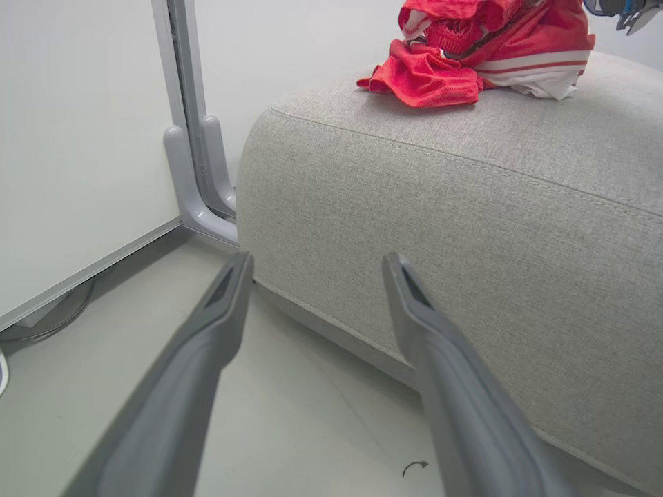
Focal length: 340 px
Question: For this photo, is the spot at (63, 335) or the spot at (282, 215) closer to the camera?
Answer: the spot at (282, 215)

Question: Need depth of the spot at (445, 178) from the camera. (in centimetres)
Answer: 26.4 centimeters

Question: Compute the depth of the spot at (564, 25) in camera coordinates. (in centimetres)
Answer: 27.9 centimeters

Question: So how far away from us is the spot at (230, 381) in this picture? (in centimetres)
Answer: 46.3 centimeters

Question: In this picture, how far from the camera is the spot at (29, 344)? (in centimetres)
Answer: 48.1 centimeters

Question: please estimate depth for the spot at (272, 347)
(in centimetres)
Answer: 51.0 centimeters

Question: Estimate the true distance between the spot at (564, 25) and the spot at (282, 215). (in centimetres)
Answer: 31.1 centimeters

